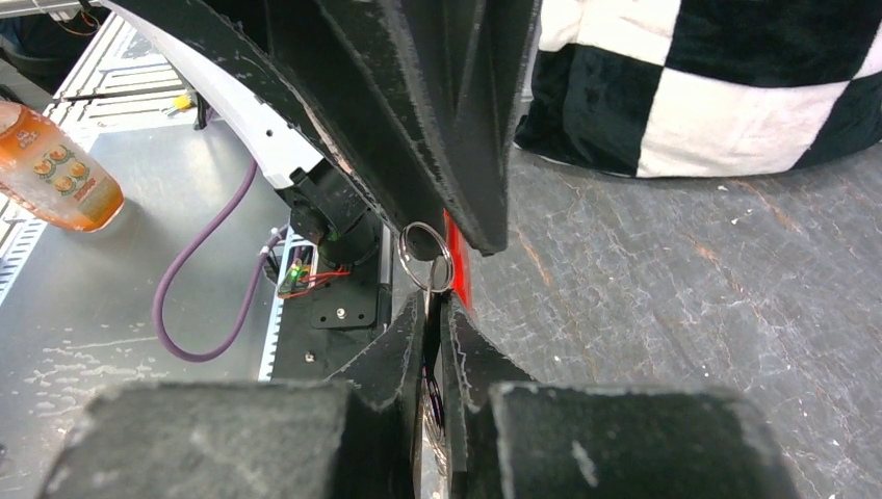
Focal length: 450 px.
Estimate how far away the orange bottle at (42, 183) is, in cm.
53.8
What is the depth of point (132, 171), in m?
0.63
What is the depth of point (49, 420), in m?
0.44
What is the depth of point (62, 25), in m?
0.96
